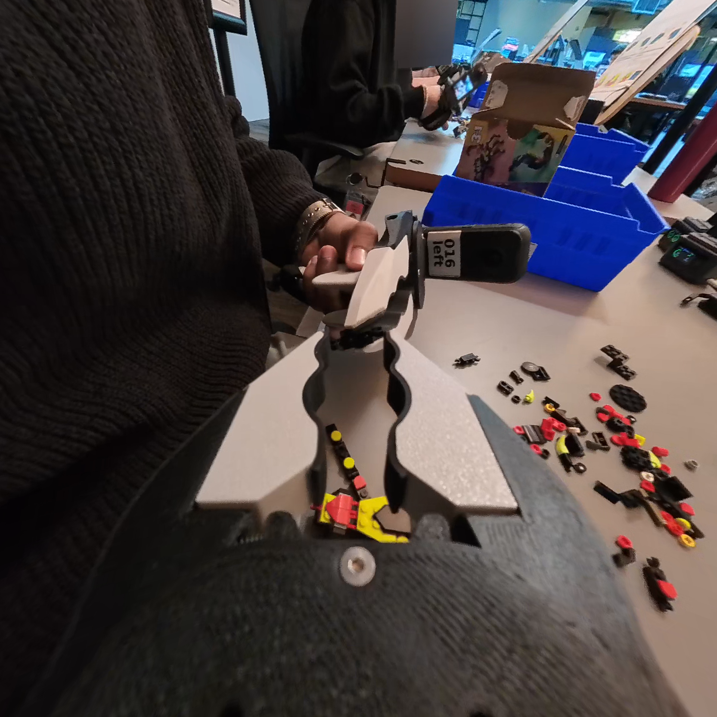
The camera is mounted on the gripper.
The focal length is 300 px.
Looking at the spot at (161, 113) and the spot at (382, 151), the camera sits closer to the spot at (161, 113).
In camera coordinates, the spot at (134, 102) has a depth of 134 mm.
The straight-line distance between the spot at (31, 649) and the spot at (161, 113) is 260 mm.
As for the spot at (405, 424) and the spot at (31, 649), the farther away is the spot at (31, 649).
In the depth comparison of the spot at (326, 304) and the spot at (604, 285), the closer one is the spot at (326, 304).
